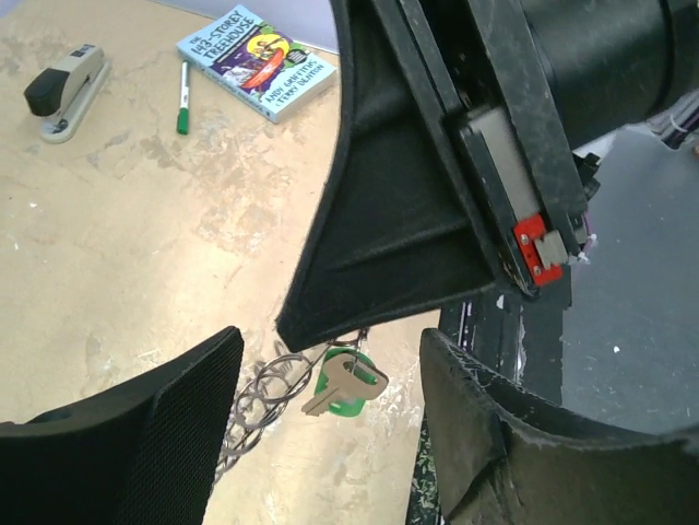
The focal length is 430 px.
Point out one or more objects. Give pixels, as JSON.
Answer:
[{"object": "green-headed key", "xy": [347, 385]}]

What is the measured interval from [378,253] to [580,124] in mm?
66

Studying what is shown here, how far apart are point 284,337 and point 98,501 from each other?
0.092 m

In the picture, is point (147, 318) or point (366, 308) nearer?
point (366, 308)

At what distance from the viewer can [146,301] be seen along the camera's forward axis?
0.440 m

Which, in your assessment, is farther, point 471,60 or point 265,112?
point 265,112

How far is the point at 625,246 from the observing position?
1.843 feet

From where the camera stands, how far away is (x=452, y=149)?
0.360 feet

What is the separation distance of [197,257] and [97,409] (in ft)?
1.375

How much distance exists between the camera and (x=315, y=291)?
145 millimetres

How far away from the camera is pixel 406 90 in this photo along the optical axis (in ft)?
0.358

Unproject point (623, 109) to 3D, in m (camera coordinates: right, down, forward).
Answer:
(0.070, -0.041, 0.109)

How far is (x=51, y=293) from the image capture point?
1.410ft

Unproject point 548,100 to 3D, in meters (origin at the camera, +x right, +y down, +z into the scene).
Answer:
(0.044, -0.037, 0.095)

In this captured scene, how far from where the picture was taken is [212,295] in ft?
1.488

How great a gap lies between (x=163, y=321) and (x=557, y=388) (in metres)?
0.421

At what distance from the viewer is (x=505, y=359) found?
46.3 cm

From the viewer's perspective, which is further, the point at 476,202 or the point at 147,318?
the point at 147,318
